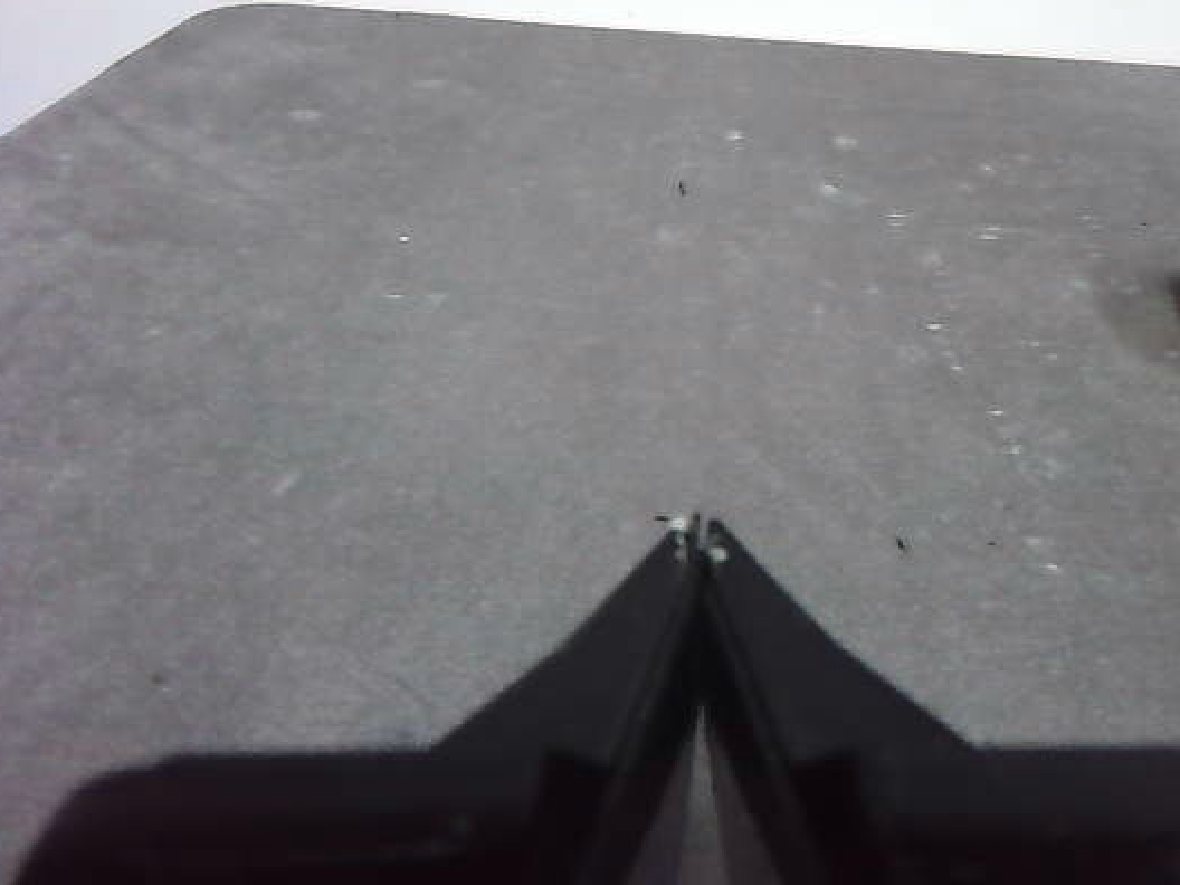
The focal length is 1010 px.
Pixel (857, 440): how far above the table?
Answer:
roughly 0.000m
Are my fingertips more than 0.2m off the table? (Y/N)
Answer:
N
